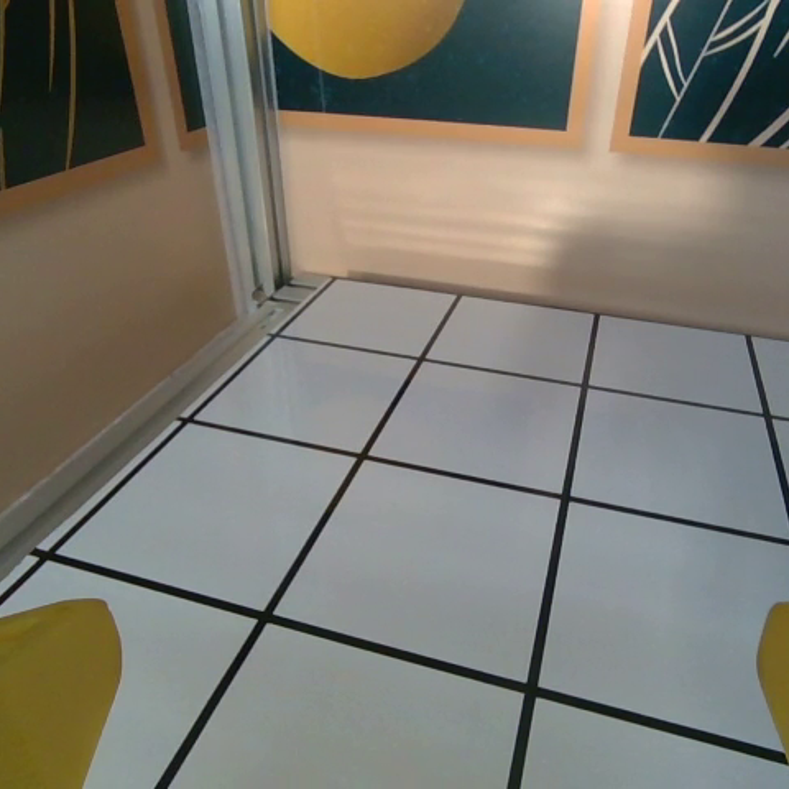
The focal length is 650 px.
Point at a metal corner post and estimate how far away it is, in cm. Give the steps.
Location: (242, 148)
Edge pixels: (214, 157), (276, 149)
Span in the image = √((276 − 214)² + (157 − 149)²) = 63 px
Real span ≈ 4.9 cm
Distance = focal length × real span / span in the image = 650 × 4.9 / 63 = 50.6 cm
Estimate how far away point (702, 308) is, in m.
0.469
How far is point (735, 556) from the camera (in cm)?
27.0
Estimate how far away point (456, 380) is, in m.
0.385
